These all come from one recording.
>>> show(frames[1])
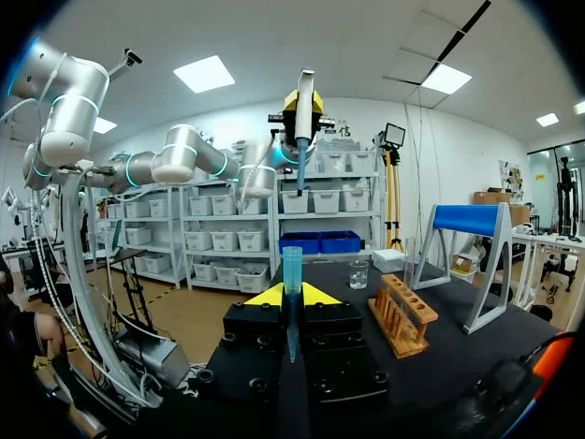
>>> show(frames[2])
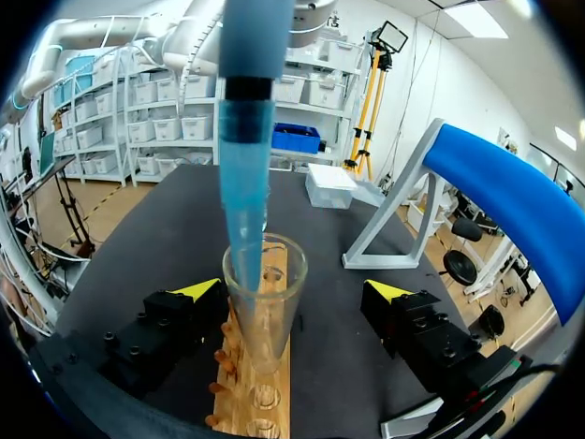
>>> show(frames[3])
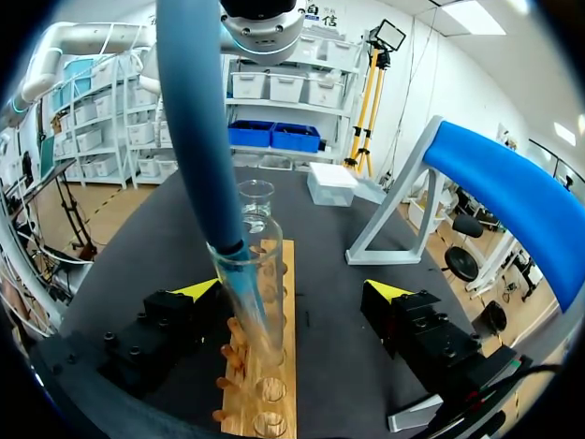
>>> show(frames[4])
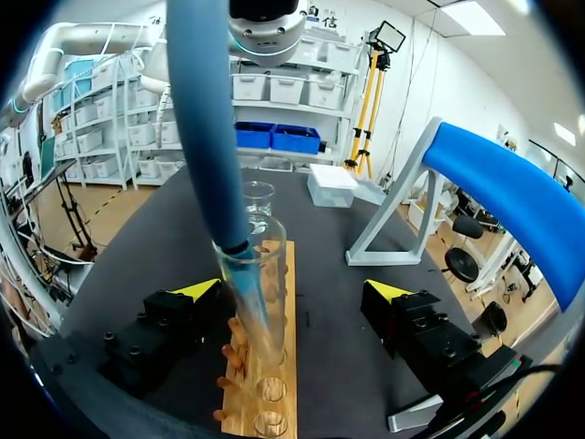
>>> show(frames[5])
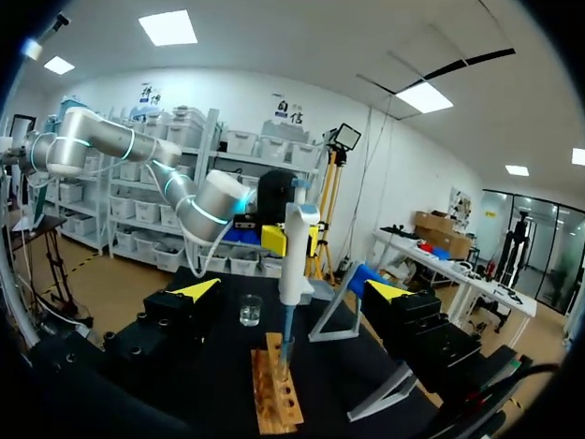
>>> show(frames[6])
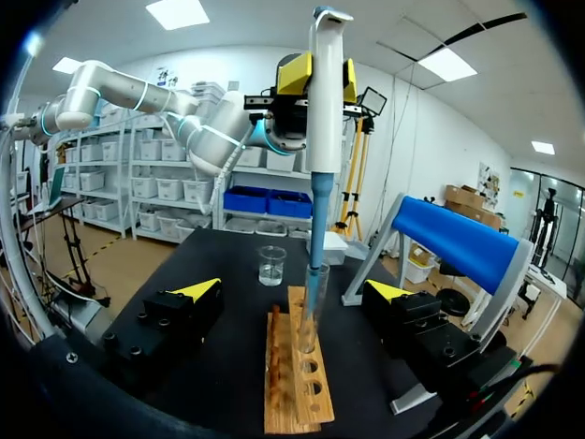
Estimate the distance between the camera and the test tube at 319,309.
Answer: Approximately 0.6 feet
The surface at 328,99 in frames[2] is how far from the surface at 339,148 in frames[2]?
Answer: Approximately 2.0 feet
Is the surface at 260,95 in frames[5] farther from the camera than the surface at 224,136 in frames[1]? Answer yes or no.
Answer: No
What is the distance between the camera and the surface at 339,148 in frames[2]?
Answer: Approximately 6.3 feet
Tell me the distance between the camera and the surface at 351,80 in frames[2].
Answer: Approximately 5.1 feet
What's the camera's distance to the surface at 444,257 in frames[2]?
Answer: Approximately 3.4 feet
